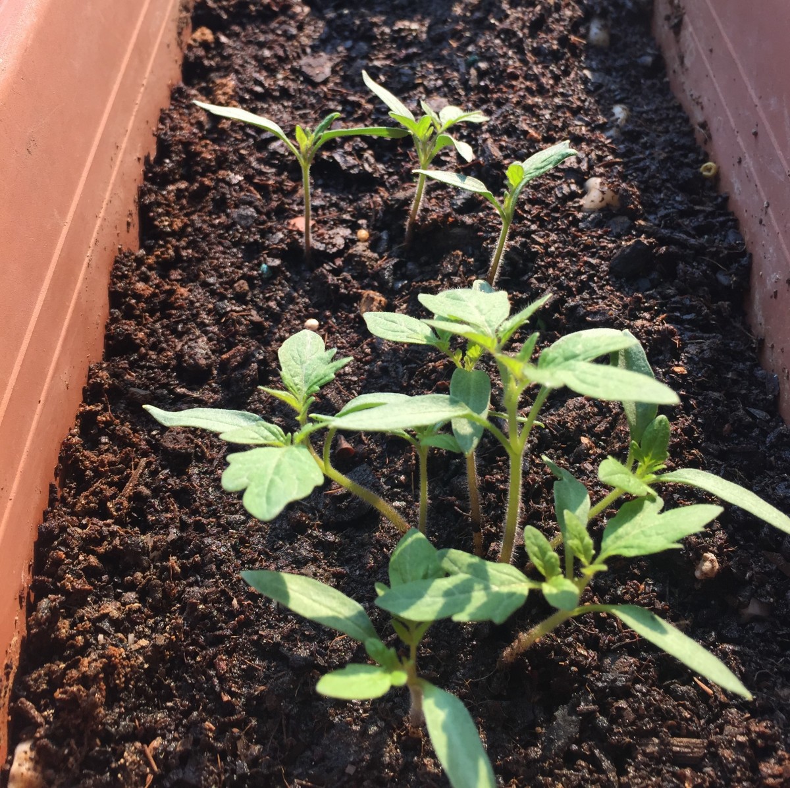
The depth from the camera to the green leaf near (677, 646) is 18.5 centimetres.
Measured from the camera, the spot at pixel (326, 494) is 24.3 centimetres away.
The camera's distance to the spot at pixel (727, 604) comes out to 22.1 centimetres.
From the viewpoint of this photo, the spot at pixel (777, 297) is 25.2 centimetres away.
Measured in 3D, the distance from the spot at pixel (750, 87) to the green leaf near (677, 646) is 16.2 centimetres.
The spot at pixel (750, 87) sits 27.4 centimetres from the camera.
